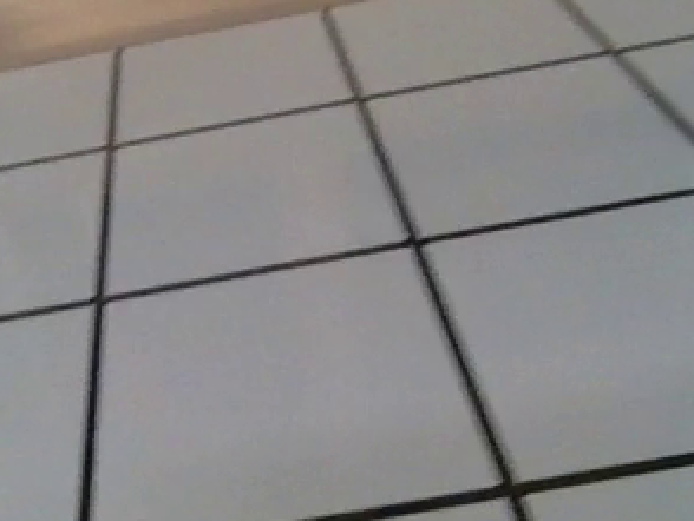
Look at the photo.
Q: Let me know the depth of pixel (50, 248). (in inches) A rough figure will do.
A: The camera is 12 in from pixel (50, 248).
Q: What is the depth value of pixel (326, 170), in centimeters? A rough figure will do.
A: The camera is 33 cm from pixel (326, 170).
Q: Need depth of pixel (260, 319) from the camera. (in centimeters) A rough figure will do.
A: Its depth is about 27 cm.
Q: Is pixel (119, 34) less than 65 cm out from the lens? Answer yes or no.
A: yes
